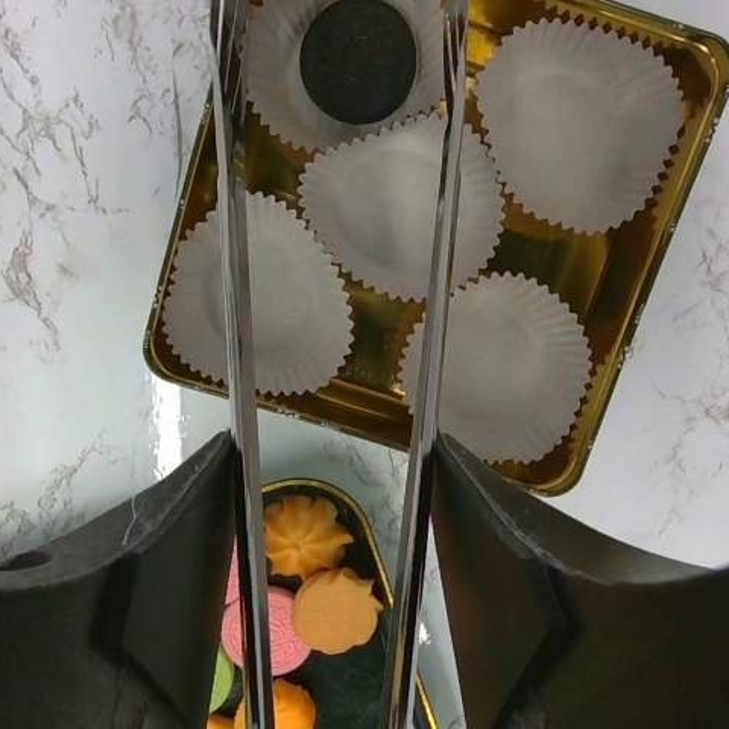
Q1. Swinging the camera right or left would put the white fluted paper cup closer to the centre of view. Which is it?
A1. right

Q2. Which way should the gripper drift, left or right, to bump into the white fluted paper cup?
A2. right

